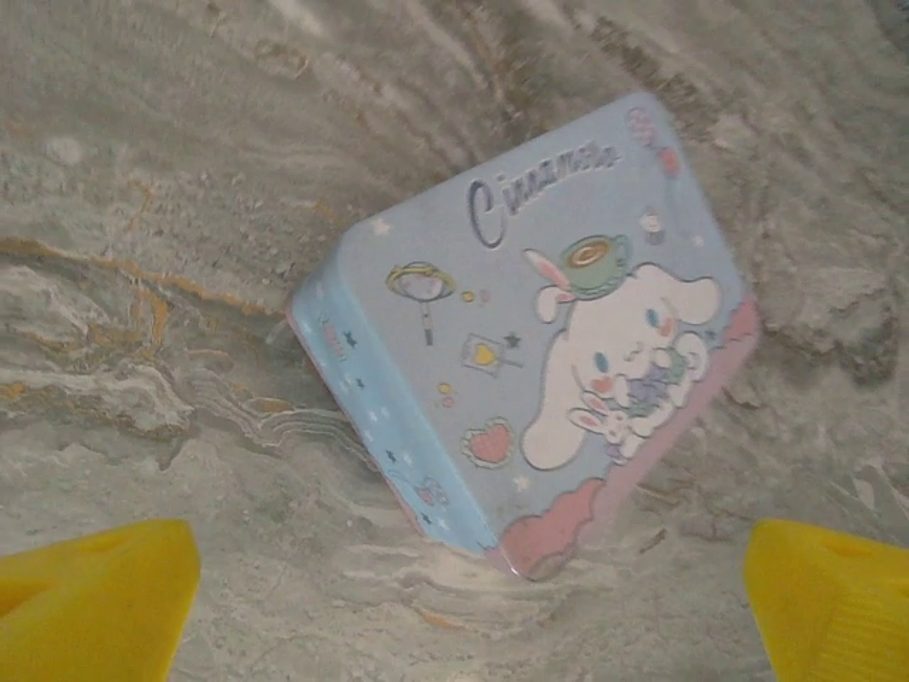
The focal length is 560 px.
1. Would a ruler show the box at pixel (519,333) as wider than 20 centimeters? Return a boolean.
False
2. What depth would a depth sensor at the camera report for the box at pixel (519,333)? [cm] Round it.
19 centimeters
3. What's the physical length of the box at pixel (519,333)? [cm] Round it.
18 centimeters
